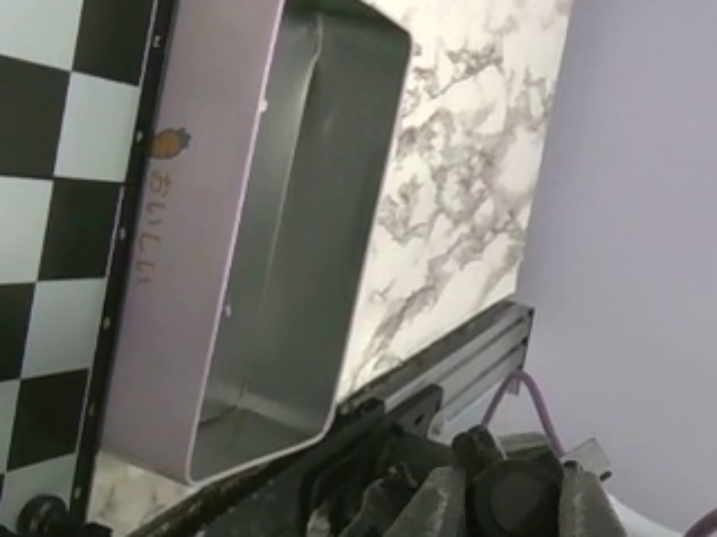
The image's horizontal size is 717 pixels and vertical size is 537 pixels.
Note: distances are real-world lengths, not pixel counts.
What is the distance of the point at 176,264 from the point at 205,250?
1.3 centimetres

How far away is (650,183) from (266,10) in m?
0.573

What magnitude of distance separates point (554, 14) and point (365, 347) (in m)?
0.335

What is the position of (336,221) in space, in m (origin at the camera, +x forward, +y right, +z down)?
(0.459, -0.008, -0.021)

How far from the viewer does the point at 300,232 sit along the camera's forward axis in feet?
1.528

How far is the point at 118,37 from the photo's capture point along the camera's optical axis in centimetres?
33.1

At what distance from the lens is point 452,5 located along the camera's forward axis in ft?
1.955

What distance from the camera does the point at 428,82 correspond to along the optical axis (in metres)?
0.592

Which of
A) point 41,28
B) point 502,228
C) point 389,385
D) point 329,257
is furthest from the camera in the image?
point 502,228

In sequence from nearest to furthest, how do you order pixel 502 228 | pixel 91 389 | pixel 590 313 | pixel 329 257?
pixel 91 389, pixel 329 257, pixel 502 228, pixel 590 313

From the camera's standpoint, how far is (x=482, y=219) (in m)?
0.753

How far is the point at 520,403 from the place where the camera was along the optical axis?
36.87 inches

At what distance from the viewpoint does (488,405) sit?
0.878 m

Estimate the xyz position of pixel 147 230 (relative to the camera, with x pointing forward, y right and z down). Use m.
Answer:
(0.365, -0.071, -0.012)

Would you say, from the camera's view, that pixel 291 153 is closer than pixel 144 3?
No

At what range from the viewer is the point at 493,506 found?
5.28 inches

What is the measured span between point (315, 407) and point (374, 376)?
0.585 ft

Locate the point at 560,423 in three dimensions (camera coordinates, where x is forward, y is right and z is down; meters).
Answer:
(0.924, 0.196, 0.150)

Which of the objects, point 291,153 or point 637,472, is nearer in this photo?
point 291,153

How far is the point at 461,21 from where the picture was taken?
2.024 ft

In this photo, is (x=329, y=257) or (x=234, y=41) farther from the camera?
(x=329, y=257)

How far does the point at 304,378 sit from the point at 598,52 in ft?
1.646

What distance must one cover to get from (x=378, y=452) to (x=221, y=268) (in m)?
0.328
